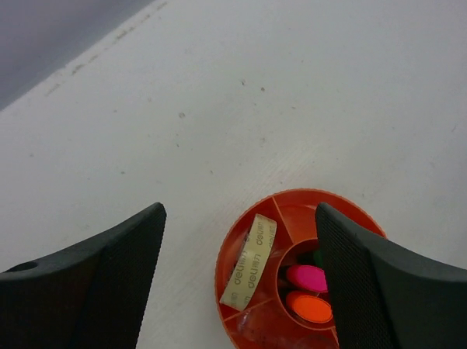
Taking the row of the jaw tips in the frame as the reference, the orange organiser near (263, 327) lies below it.
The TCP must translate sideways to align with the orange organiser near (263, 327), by 16 millimetres right.
